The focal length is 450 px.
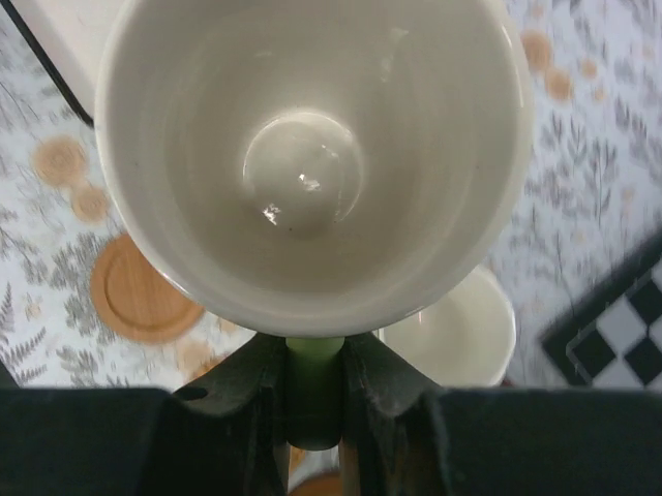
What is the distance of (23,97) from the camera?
1.129 ft

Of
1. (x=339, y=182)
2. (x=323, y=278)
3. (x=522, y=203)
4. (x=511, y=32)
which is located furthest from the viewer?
(x=522, y=203)

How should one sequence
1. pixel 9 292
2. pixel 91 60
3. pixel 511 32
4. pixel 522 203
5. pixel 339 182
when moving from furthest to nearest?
pixel 522 203, pixel 91 60, pixel 9 292, pixel 339 182, pixel 511 32

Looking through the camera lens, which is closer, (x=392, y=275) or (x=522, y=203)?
(x=392, y=275)

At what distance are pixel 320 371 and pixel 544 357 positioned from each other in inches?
13.78

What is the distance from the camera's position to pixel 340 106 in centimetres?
12.4

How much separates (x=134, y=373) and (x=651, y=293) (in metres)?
0.437

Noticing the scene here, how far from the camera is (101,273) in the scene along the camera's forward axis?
0.334 meters

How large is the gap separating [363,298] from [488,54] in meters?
0.054

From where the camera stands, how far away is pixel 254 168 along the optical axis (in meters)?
0.128

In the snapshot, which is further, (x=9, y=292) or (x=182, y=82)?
(x=9, y=292)

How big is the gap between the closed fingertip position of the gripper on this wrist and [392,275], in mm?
56

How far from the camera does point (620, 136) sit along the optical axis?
0.432 metres

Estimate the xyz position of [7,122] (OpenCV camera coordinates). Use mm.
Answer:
(-253, -98, 340)

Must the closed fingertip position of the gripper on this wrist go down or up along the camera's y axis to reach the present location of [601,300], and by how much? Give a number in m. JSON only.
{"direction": "down", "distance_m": 0.025}

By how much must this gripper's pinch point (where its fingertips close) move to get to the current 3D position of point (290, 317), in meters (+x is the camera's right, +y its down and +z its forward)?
(-0.003, -0.006, -0.060)

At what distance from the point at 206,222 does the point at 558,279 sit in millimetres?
381

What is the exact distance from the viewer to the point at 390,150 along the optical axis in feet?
0.393

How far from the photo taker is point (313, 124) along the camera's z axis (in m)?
0.129

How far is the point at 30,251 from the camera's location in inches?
13.09

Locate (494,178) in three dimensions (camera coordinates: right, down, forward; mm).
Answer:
(32, -14, 89)

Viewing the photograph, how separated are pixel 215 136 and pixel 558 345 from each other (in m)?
0.360

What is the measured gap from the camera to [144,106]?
85 mm

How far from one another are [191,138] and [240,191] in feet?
0.081

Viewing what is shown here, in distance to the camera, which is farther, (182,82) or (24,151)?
(24,151)

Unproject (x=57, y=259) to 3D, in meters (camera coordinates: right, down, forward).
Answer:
(-0.211, 0.009, 0.335)

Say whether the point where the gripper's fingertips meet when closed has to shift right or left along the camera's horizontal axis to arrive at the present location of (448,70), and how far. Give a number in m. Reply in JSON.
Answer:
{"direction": "right", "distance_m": 0.030}
